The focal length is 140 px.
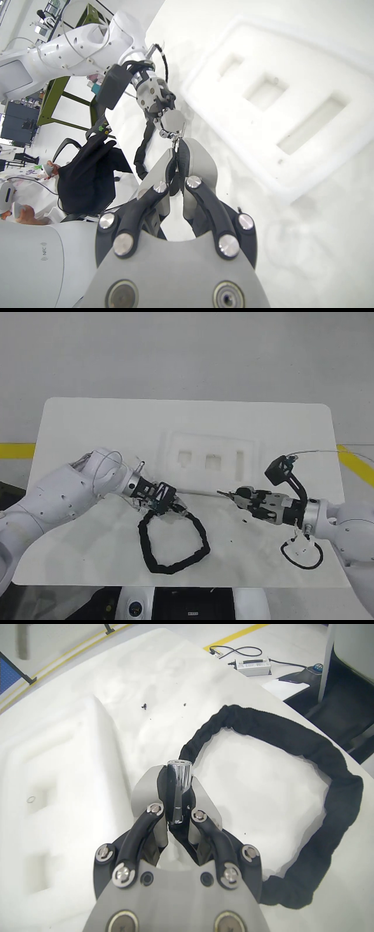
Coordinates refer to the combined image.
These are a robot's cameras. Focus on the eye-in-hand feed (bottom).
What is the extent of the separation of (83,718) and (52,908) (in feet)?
0.792

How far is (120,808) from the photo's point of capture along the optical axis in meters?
0.154

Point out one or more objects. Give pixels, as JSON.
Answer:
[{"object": "small ring", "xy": [30, 800]}]

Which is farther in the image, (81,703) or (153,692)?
(153,692)

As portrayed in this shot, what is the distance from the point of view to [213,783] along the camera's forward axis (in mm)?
171

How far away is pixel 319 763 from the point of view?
145 millimetres

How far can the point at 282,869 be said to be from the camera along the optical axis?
0.123 m

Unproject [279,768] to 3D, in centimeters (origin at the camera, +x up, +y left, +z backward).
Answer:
(1.4, -12.0, -16.3)

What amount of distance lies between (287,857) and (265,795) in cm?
6.3

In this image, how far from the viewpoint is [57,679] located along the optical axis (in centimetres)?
36.1

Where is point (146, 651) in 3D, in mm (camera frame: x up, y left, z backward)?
(332, 83, -339)

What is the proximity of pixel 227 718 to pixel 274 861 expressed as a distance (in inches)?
6.88

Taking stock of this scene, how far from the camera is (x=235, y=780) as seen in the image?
0.168 m

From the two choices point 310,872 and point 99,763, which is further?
point 99,763

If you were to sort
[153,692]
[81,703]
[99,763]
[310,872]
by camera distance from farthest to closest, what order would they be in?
[153,692] → [81,703] → [99,763] → [310,872]

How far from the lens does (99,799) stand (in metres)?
0.150

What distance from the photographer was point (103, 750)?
0.598 feet

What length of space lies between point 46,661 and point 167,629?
9.400 feet
